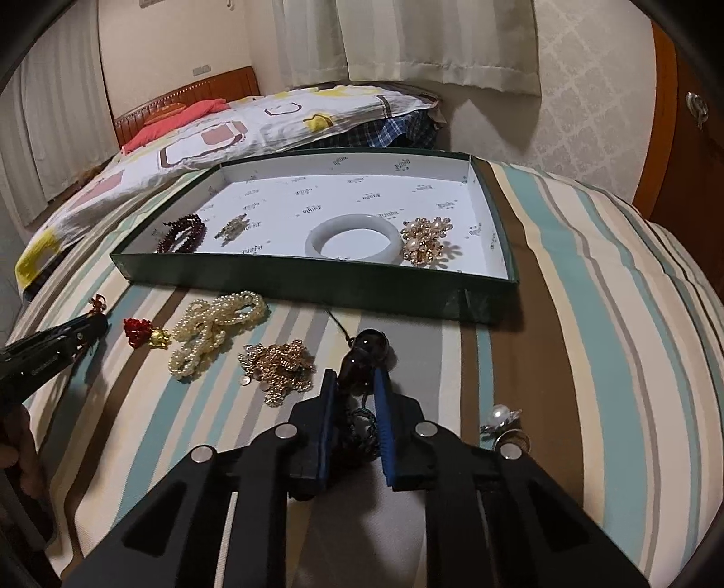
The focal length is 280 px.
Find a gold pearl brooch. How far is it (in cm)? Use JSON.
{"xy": [283, 368], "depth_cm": 13.1}
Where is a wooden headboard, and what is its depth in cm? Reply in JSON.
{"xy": [235, 84], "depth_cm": 175.5}
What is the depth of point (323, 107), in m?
0.678
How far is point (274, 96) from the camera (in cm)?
121.5
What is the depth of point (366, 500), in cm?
9.3
